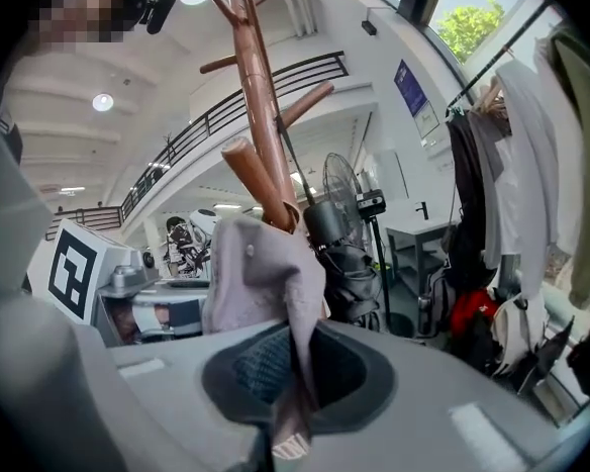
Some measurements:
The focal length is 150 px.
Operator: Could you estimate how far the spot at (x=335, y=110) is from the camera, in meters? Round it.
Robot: 1.54 meters
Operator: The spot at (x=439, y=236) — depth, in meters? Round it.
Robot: 0.85 meters
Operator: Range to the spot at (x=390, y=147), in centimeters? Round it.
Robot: 156 centimeters
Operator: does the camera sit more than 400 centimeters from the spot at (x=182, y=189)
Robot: no
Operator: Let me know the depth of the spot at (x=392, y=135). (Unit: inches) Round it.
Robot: 55 inches
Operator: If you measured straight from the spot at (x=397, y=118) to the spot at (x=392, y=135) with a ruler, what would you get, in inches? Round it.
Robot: 10 inches
